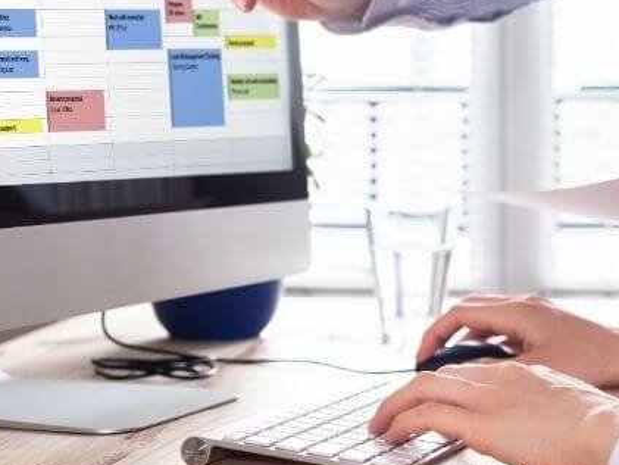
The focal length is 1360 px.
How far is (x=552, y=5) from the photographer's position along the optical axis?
3.06 metres

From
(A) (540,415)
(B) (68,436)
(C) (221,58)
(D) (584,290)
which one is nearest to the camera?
(A) (540,415)

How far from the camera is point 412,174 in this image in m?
3.21

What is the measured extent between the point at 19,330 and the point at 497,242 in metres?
1.45

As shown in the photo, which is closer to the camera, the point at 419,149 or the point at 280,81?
the point at 280,81

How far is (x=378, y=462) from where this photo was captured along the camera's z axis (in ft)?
3.29

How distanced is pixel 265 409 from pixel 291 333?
0.50m

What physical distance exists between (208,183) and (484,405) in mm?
543

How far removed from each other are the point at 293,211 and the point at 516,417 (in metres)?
0.63

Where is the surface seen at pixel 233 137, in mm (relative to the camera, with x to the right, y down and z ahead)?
(-82, -103, 1485)

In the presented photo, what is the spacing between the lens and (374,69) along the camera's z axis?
3197 mm

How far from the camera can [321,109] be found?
128 inches

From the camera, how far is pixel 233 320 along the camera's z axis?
5.70 ft

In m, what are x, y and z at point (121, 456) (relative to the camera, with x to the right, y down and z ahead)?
(-0.15, 0.18, 1.10)

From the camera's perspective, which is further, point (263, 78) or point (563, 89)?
point (563, 89)

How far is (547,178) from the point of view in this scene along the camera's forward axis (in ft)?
10.1

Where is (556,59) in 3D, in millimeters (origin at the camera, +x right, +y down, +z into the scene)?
(568, -398, 3104)

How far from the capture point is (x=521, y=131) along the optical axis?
121 inches

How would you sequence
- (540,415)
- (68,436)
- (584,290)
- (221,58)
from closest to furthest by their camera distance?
(540,415) → (68,436) → (221,58) → (584,290)

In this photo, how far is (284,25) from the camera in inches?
62.3

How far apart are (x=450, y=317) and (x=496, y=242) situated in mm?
1782

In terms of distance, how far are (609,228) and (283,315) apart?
140 cm

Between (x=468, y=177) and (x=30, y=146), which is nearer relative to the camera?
(x=30, y=146)
